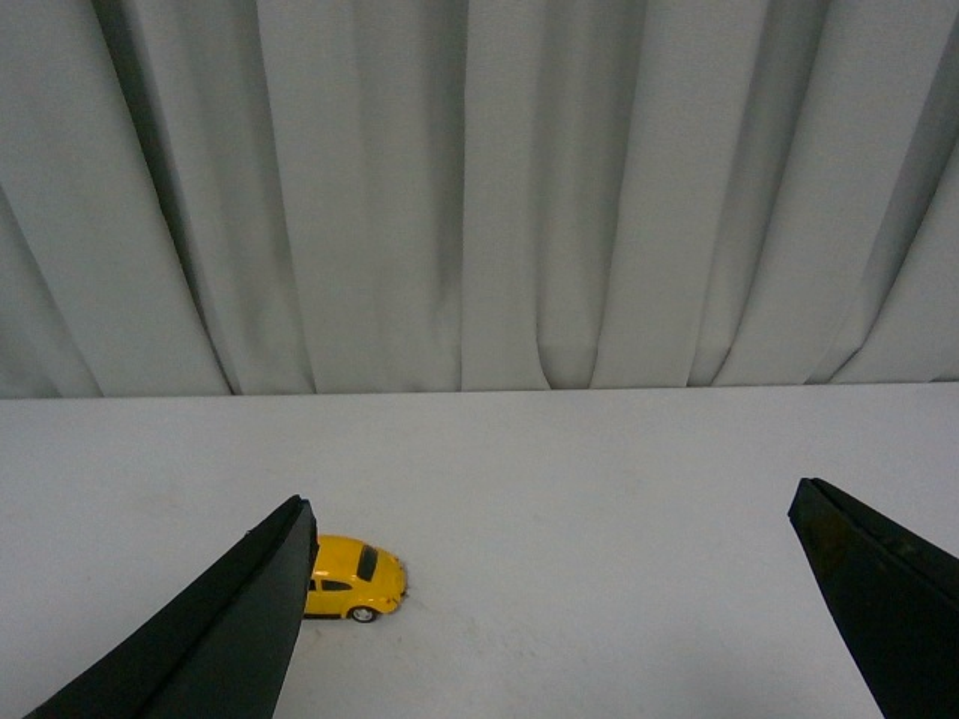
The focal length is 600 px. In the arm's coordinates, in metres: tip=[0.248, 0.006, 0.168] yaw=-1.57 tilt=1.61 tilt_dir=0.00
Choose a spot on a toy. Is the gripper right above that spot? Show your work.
Toy: pixel (357, 583)
Going straight down, the gripper lands: below the image
Offset right in the image ≈ -0.087 m
Offset up in the image ≈ 0.185 m
Image right, in the arm's axes = (cos(yaw), sin(yaw)) = (cos(-1.57), sin(-1.57)) = (0.001, -1.000)
Image up, in the arm's axes = (-sin(yaw), cos(yaw)) = (1.000, 0.001)
Move = offset right × image right + offset up × image up = -0.087 × (0.001, -1.000) + 0.185 × (1.000, 0.001) = (0.185, 0.087) m
New position = tip + move = (0.248, 0.006) + (0.185, 0.087) = (0.433, 0.093) m
Distance to move = √(0.185² + 0.087²) = 0.204 m
Lined up (within 0.02 m)? 0.204 ≥ 0.02, so no
